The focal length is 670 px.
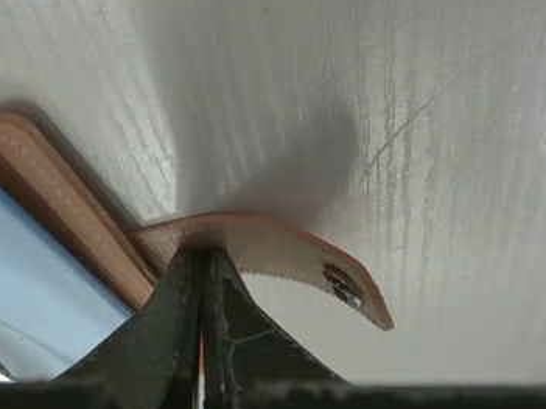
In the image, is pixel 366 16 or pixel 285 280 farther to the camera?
pixel 285 280

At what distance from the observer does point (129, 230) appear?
0.140 m

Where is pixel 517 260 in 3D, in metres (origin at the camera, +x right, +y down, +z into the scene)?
(0.053, 0.012, 0.152)

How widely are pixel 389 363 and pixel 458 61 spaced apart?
0.108m

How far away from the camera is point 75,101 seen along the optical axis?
0.365 feet

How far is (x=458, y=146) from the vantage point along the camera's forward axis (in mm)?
122

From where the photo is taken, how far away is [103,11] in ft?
0.318

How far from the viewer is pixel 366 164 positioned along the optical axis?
12.5 cm

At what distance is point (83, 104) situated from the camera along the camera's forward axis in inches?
4.39

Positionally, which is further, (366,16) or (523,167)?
(523,167)

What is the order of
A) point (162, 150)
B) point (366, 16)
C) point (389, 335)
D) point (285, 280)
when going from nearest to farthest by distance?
point (366, 16)
point (162, 150)
point (285, 280)
point (389, 335)

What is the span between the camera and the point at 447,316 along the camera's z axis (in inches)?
6.74

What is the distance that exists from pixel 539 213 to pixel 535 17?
5.0cm

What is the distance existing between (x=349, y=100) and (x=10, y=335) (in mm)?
101

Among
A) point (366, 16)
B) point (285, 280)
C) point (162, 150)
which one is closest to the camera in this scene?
point (366, 16)

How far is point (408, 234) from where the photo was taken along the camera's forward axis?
14.3 cm

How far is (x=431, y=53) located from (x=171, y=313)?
5.6 centimetres

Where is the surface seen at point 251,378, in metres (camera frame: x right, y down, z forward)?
(-0.003, 0.020, 0.079)

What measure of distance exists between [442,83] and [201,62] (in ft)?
0.127

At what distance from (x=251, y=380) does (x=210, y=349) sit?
14mm

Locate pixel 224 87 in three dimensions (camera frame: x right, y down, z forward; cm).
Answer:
(-0.8, -1.9, 11.0)

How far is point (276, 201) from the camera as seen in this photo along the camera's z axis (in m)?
0.134

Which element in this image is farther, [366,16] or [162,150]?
[162,150]
